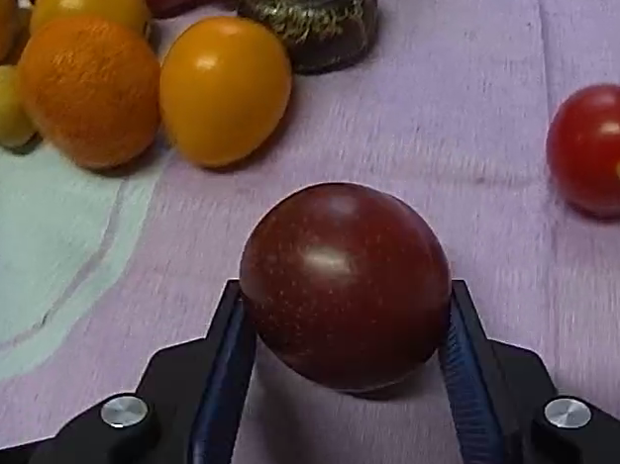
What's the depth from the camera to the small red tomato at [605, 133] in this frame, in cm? 12.5 cm.
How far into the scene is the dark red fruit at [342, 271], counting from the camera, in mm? 101 mm.
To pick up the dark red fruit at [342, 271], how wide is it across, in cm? 4.0 cm.
